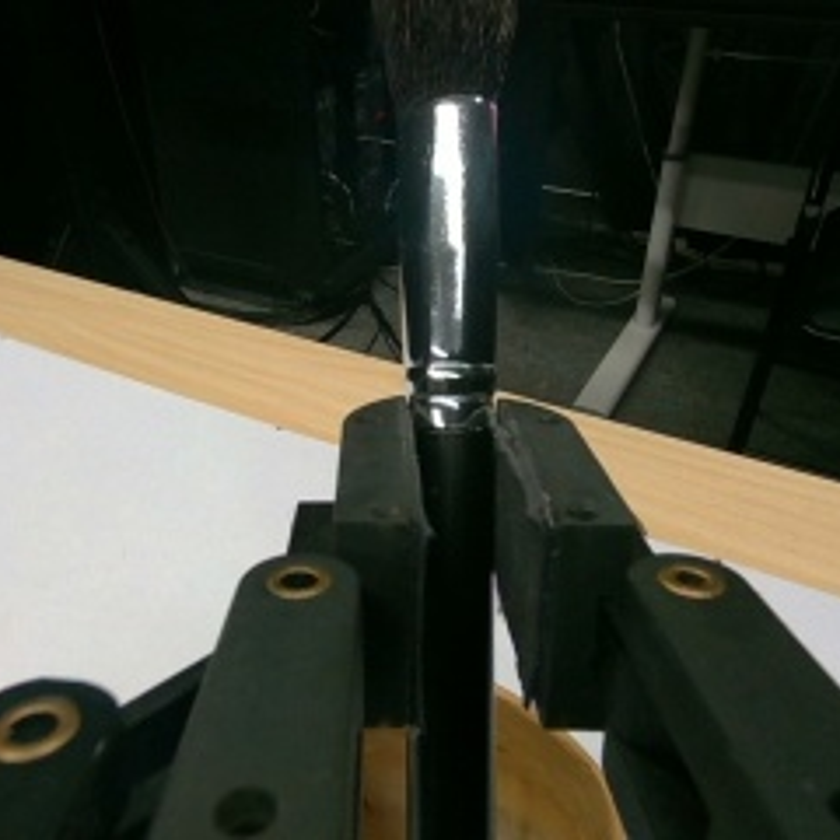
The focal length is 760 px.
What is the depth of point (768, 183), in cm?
139.3
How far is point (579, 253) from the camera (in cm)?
204.0
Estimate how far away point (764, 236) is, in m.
1.447
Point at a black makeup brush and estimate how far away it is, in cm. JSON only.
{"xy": [446, 36], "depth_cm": 8.6}
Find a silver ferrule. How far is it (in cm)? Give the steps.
Pixel: (446, 127)
Edges: (449, 99), (449, 428)
Size in the image = 428 − 99 = 329 px
True size ≈ 3.7 cm
Depth = focal length × true size / size in the image = 760 × 3.7 / 329 = 8.5 cm
